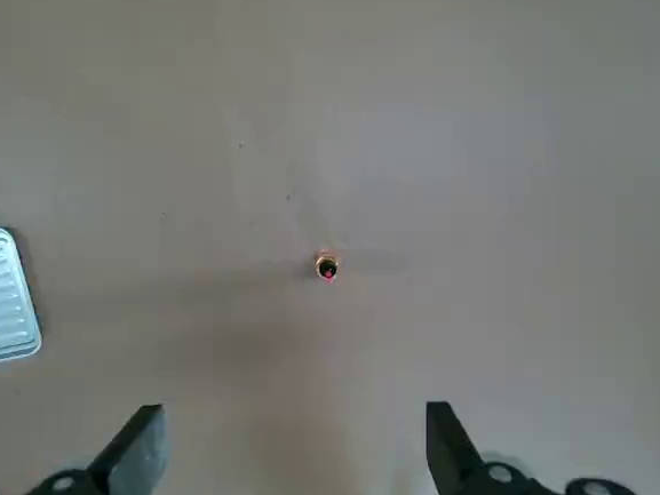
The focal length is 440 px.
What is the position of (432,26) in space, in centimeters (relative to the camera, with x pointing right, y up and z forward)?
(14.7, 31.6, 63.5)

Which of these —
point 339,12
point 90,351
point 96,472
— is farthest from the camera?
point 90,351

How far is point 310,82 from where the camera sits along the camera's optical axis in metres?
0.64

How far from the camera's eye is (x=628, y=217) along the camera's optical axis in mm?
666

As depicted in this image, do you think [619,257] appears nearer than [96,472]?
No

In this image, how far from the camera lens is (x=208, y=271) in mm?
663

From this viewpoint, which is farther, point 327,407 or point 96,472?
point 327,407

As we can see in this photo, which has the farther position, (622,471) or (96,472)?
(622,471)

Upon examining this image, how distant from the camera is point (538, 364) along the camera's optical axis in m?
0.69

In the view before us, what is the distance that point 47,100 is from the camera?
0.63m

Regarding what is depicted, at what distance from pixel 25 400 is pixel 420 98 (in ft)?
2.49

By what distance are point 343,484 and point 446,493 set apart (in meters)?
0.67

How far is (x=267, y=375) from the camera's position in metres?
0.68

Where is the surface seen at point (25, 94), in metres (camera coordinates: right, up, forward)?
(-0.440, 0.222, 0.631)

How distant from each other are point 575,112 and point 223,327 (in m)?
0.61

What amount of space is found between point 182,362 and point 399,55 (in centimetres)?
56.2

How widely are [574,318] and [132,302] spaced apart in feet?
2.22

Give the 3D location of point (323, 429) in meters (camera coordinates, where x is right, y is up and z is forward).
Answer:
(-0.011, -0.287, 0.693)

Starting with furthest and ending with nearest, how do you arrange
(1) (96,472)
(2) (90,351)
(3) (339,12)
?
(2) (90,351), (3) (339,12), (1) (96,472)

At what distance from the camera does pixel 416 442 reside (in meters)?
0.70

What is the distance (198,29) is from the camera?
628 mm

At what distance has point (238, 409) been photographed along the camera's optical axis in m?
0.69

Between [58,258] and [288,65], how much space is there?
0.45 metres
